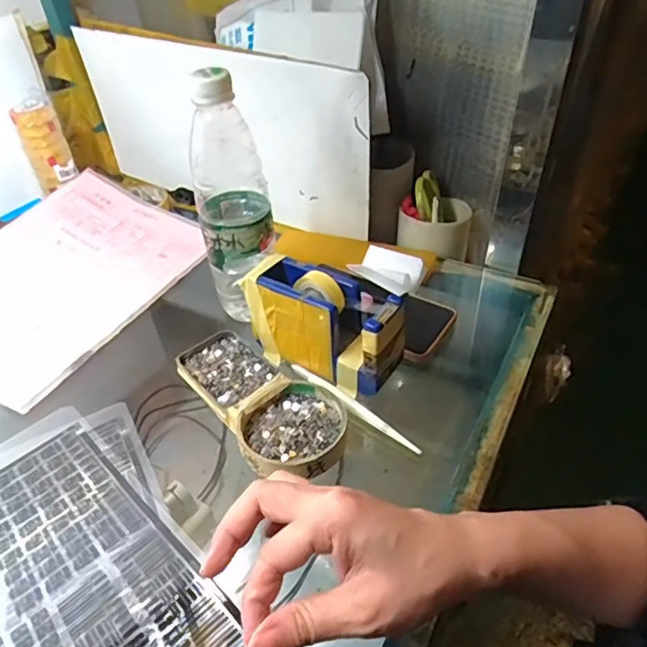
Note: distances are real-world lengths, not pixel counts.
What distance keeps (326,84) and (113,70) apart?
1.075 feet

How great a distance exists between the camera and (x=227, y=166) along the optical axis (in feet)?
1.543

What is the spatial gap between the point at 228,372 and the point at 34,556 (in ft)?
0.633

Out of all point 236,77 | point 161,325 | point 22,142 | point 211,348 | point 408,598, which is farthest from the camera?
point 161,325

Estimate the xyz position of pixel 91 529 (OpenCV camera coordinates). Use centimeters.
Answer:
(-15.2, 13.4, 34.0)

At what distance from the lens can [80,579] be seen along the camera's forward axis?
30.7 cm

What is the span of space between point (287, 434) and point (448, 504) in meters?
0.129

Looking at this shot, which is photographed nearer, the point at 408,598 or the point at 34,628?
the point at 408,598

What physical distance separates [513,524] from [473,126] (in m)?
0.447

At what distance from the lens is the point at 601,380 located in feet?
5.351

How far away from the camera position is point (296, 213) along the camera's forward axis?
0.644 meters

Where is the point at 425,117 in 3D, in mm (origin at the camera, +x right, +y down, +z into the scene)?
(121, -243, 615)

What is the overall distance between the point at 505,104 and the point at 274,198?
0.283m

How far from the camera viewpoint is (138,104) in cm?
68.6

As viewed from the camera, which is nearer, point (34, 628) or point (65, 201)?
point (34, 628)

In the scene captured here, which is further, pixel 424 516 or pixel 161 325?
pixel 161 325

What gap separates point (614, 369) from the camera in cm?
159.4

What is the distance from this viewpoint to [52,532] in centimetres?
34.7

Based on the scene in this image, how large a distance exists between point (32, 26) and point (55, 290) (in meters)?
0.369

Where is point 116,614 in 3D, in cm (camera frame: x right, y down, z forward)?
(-11.1, 15.6, 27.9)

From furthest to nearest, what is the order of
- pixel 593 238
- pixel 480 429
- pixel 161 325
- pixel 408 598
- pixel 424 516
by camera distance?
pixel 593 238
pixel 161 325
pixel 480 429
pixel 424 516
pixel 408 598

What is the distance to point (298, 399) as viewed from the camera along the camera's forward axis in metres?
0.427

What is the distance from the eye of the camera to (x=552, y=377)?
1.611ft
